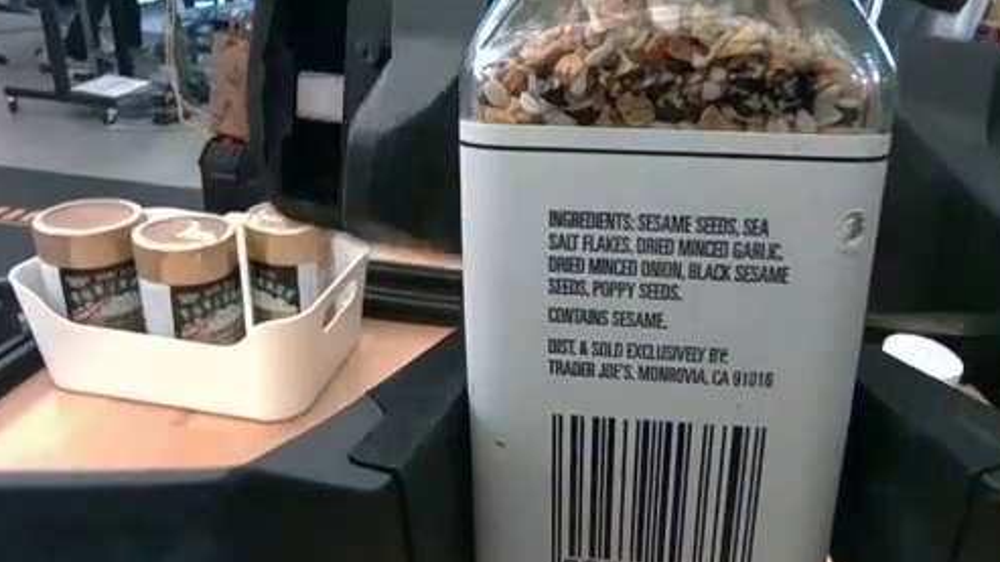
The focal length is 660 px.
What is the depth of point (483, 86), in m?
0.071
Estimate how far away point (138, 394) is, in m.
0.424
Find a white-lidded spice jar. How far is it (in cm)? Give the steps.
Position in the image: (183, 246)
Edges: (181, 216), (195, 338)
Apparent size = √((195 - 181)² + (338 - 216)²) = 123 px
Physical size ≈ 8.1 cm
Distance from the camera = focal length × physical size / apparent size = 660 × 8.1 / 123 = 43.5 cm
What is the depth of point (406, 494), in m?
0.063
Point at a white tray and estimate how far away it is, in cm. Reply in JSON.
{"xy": [256, 380], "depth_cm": 41.1}
